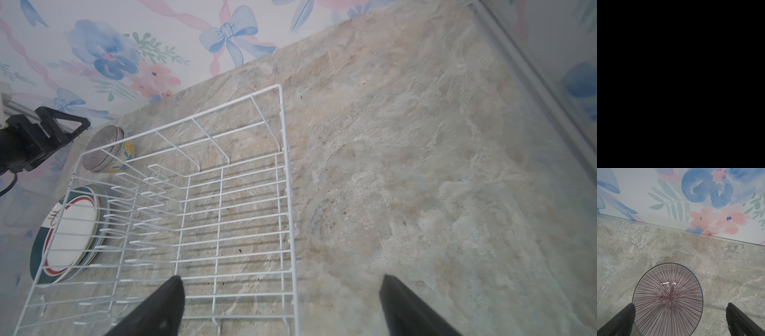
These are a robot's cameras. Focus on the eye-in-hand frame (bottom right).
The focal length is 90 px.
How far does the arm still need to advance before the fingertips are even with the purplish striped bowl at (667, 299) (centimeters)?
6.5 centimeters
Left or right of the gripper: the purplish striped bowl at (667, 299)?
Left
